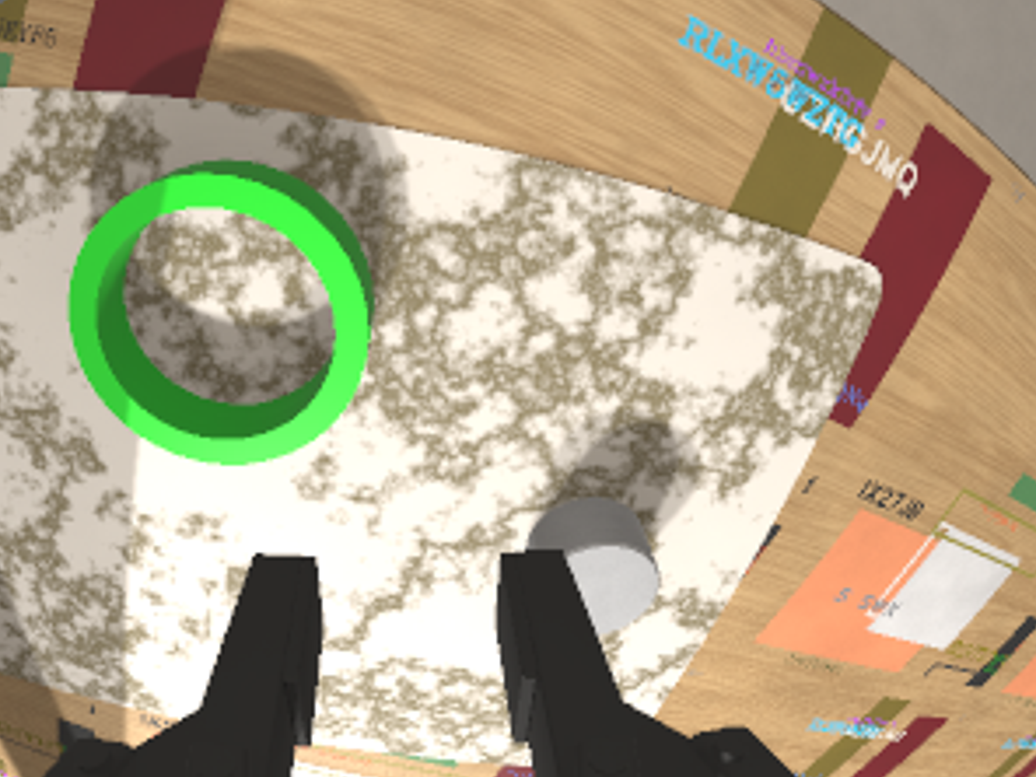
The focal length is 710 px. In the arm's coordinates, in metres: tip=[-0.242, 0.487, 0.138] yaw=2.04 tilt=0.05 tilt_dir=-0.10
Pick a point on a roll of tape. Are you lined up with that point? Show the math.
Roll of tape: at (169, 400)
Going straight down, the gripper lands at: (416, 300)
Offset right in the image ≈ -0.084 m
Offset up in the image ≈ -0.030 m
Image right, in the arm's axes = (cos(yaw), sin(yaw)) = (cos(2.04), sin(2.04)) = (-0.452, 0.892)
Image up, in the arm's axes = (-sin(yaw), cos(yaw)) = (-0.892, -0.452)
Move = offset right × image right + offset up × image up = -0.084 × (-0.452, 0.892) + (-0.030) × (-0.892, -0.452) = (0.065, -0.061) m
Goal = tip + move = (-0.242, 0.487) + (0.065, -0.061) = (-0.177, 0.426) m
Length of the move = √(0.065² + (-0.061)²) = 0.089 m
Lined up (within 0.02 m)? 0.089 ≥ 0.02, so no
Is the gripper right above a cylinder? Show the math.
Cylinder: at (603, 558)
Going straight down, the gripper lands at: (416, 300)
Offset right in the image ≈ 0.066 m
Offset up in the image ≈ -0.084 m
Image right, in the arm's axes = (cos(yaw), sin(yaw)) = (cos(2.04), sin(2.04)) = (-0.452, 0.892)
Image up, in the arm's axes = (-sin(yaw), cos(yaw)) = (-0.892, -0.452)
Move = offset right × image right + offset up × image up = 0.066 × (-0.452, 0.892) + (-0.084) × (-0.892, -0.452) = (0.045, 0.097) m
Goal = tip + move = (-0.242, 0.487) + (0.045, 0.097) = (-0.197, 0.584) m
Length of the move = √(0.045² + 0.097²) = 0.107 m
Lined up (within 0.02 m)? 0.107 ≥ 0.02, so no
